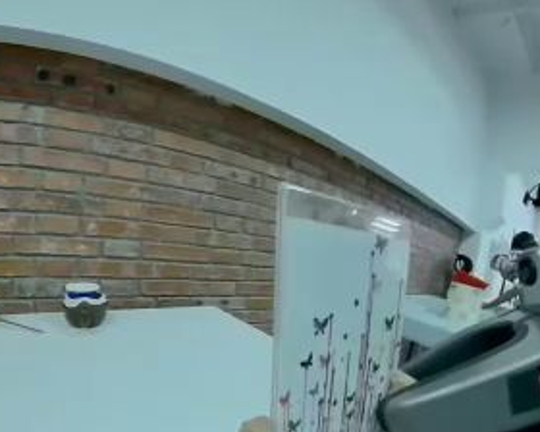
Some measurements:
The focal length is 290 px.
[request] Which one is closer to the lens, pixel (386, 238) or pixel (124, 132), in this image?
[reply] pixel (386, 238)
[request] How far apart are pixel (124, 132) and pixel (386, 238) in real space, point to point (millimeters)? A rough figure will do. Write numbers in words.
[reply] eight hundred ninety-five millimetres
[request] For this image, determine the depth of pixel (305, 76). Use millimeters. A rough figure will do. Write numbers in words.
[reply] one thousand eighty-five millimetres
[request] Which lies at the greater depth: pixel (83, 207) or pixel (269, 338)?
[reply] pixel (83, 207)
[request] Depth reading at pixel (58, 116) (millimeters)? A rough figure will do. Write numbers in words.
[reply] seven hundred twenty-six millimetres
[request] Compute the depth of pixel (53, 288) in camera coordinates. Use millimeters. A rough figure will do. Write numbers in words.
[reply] six hundred ninety-four millimetres
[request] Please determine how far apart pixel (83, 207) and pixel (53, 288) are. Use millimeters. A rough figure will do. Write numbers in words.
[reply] two hundred forty-two millimetres
